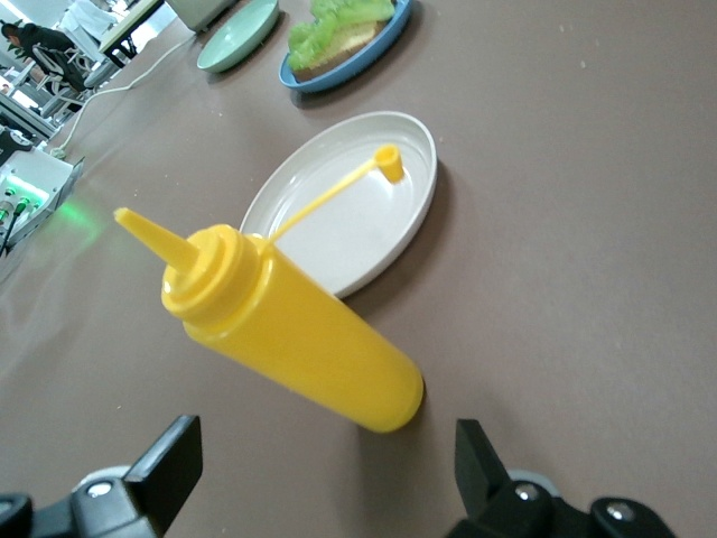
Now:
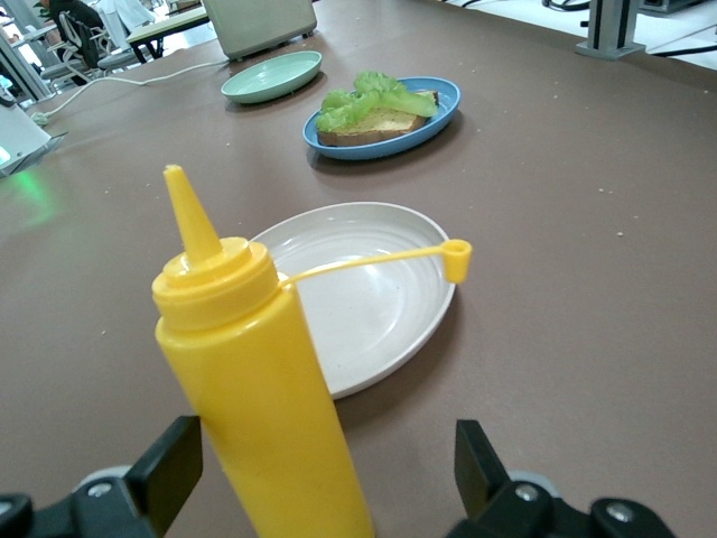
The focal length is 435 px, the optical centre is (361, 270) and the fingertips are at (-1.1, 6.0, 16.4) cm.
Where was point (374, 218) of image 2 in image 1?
[359, 131]
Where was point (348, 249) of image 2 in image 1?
[347, 166]
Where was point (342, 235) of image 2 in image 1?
[337, 157]
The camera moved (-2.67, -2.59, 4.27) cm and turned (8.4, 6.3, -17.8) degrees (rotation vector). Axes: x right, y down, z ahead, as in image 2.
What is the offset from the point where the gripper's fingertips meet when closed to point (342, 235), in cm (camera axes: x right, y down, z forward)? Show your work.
Same point in image 1: (337, 157)
Lens distortion: small
Without the rotation = (337, 157) rotated by (-8.4, -6.3, 17.8) degrees = (316, 212)
Shift in x = 316 - 342 = -26 px
Pixels from centre = 316 - 361 = -45 px
Depth = (focal length · move right - pixels from centre · move ahead) / shift = (435 · (-2.67) - (-45) · 4.27) / (-26) = (-1161.45 - (-192.15)) / (-26) = -969.3 / (-26) = 37.3 cm
Right of the camera = (x - centre x) · depth / focal length = (342 - 361) · 37.3 / 435 = -1.6 cm
Down from the camera = (y - centre y) · depth / focal length = (235 - 270) · 37.3 / 435 = -3.0 cm
From the fingertips = (right, down, depth) - fingertips = (-1.6, -3.0, 37.3) - (-1.1, 6.0, 16.4) = (-0.5, -9.0, 20.9) cm
Between the fingers? no
